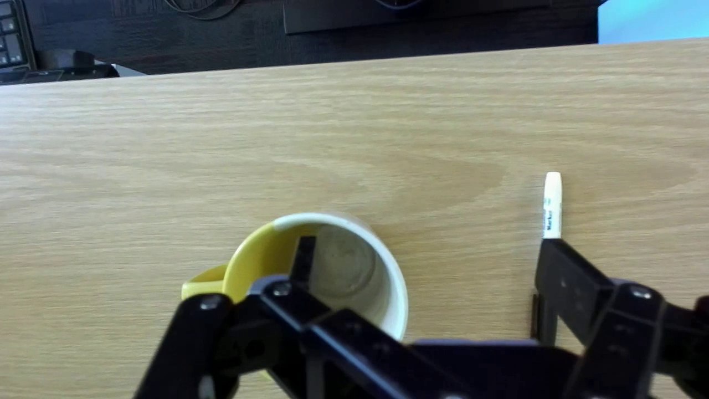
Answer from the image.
> Is the spot at pixel 327,58 farther from the camera than the spot at pixel 32,302, or is it the other way around?
The spot at pixel 327,58
> Determine whether the spot at pixel 679,26 or the spot at pixel 91,335 is closer to the camera.
The spot at pixel 91,335
> Does the camera see the spot at pixel 336,112 from a shorter distance than the spot at pixel 626,317? (yes/no)
No
> Please determine how far apart the spot at pixel 626,317 and the spot at pixel 679,26 are. A rough figure will do.
843 mm
